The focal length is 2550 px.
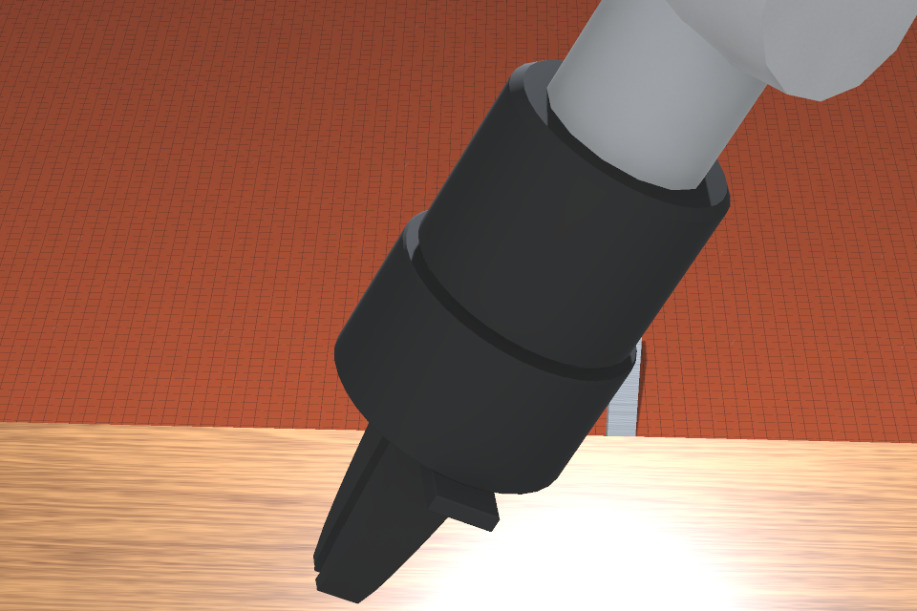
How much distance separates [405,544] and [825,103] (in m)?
2.826

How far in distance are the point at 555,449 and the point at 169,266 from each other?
244.3cm

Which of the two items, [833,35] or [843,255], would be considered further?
[843,255]

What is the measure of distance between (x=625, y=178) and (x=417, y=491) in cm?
12.8

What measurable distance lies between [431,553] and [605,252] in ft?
2.417

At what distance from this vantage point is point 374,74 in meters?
3.601

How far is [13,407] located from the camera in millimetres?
2915

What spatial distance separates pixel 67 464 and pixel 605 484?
1.036 feet

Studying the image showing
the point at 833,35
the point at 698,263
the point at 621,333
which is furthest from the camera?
the point at 698,263

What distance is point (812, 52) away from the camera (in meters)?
0.685

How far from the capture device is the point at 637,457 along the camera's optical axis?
4.967ft

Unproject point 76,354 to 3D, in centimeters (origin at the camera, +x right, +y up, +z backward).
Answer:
(-44.9, -5.8, -300.6)

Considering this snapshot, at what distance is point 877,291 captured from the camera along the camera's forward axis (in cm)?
314.6

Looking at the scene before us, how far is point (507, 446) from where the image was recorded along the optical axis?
0.750 meters

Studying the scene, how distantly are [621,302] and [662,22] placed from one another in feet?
0.274

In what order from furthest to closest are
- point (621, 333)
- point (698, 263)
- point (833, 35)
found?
1. point (698, 263)
2. point (621, 333)
3. point (833, 35)

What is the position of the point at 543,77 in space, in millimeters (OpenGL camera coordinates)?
(25, 66, -740)

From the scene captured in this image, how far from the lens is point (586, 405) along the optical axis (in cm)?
75.2

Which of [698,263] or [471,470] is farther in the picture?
[698,263]

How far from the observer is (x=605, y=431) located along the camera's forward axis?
289.3 cm

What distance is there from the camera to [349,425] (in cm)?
289.5

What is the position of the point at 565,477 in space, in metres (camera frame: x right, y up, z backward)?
(0.063, -0.101, -1.496)
